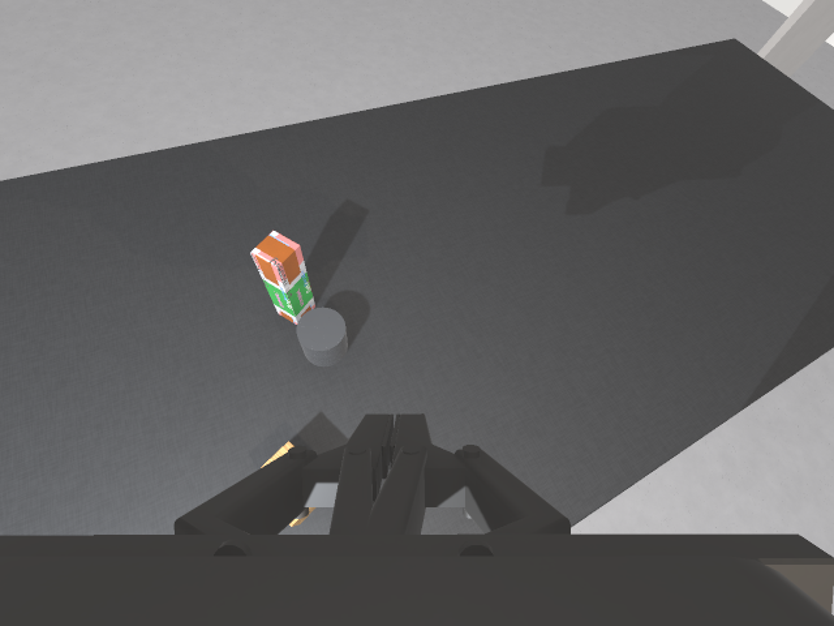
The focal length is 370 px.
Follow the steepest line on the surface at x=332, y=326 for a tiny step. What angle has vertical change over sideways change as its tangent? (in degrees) 0
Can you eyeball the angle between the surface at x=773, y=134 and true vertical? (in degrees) 90
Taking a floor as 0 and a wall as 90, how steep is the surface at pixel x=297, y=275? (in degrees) 90
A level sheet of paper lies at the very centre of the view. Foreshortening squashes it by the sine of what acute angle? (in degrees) 62
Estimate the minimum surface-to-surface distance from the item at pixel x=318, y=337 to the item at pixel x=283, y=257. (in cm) 1.7
